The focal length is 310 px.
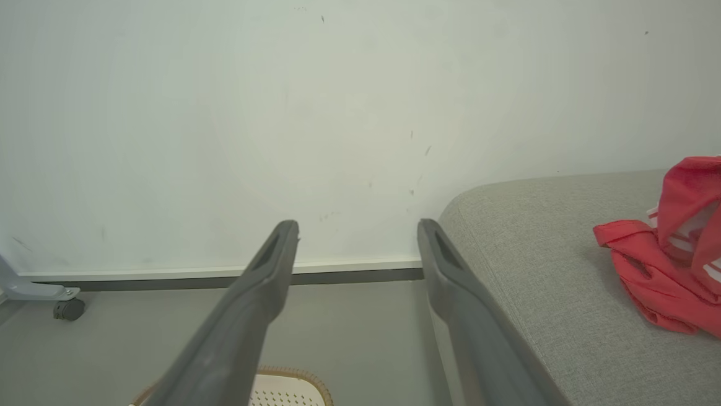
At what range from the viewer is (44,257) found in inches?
30.72

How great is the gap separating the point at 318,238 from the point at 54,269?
0.753 m

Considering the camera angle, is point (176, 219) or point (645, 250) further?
point (176, 219)

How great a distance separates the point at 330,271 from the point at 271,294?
0.663m

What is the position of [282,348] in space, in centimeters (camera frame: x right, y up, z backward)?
(-16.7, -30.9, -62.3)

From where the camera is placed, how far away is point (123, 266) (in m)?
0.778

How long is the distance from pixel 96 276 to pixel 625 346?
1.086 metres

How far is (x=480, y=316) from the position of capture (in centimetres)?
6.6

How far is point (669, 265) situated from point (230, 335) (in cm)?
31.4

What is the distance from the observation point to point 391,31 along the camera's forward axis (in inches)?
19.97

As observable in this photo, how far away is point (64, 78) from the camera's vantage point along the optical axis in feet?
1.865

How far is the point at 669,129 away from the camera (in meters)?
0.540

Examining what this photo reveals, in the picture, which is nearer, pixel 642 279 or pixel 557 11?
pixel 642 279

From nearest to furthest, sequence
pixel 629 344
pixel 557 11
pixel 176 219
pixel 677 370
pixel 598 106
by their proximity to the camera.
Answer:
pixel 677 370 < pixel 629 344 < pixel 557 11 < pixel 598 106 < pixel 176 219

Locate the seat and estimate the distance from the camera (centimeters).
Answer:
(542, 252), 31.5 centimeters

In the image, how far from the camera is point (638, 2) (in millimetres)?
458

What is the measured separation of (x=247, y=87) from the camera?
561 mm

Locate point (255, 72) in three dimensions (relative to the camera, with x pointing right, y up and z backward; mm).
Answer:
(-186, 232, -549)
